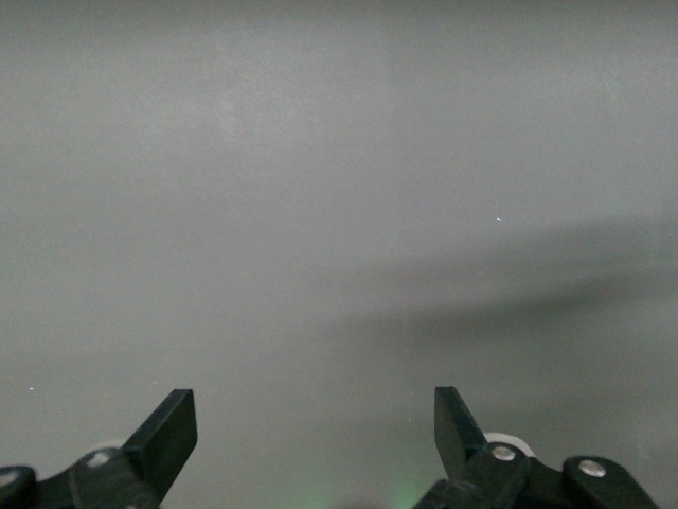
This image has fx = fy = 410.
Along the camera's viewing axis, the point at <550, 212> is 56.0 cm out.
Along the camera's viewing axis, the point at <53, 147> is 53.9 cm out.
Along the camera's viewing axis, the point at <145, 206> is 55.6 cm out.
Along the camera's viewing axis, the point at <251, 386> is 61.4 cm out.
